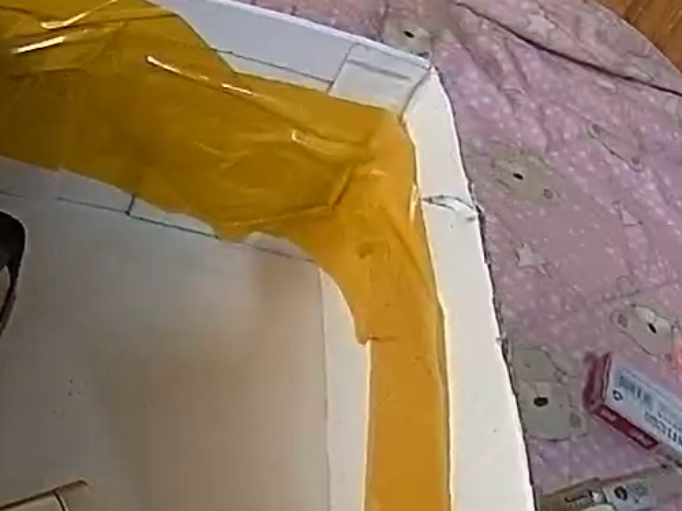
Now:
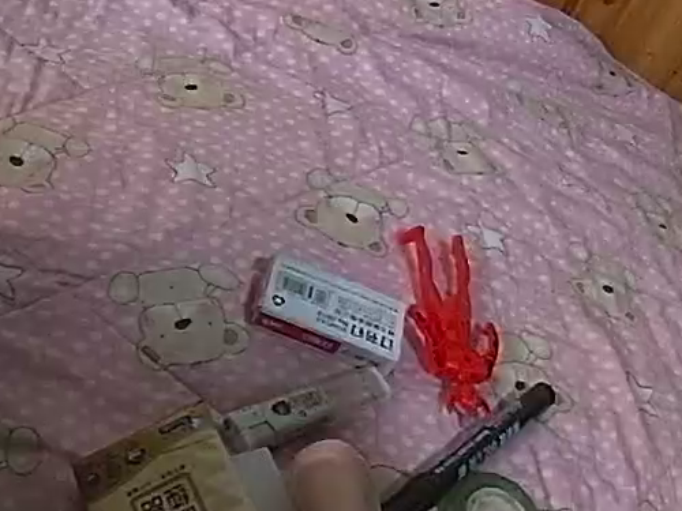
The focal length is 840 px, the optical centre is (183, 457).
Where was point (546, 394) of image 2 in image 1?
out of view
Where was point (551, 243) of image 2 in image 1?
out of view
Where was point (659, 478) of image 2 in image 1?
out of view
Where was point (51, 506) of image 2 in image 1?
out of view
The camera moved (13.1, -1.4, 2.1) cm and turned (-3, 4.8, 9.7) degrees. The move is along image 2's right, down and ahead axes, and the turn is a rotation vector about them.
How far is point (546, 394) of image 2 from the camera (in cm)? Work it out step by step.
Same point in image 1: out of view, so can't triangulate
Depth ~ 38.6 cm
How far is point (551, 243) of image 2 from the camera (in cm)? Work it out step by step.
Same point in image 1: out of view, so can't triangulate
Depth ~ 47.3 cm
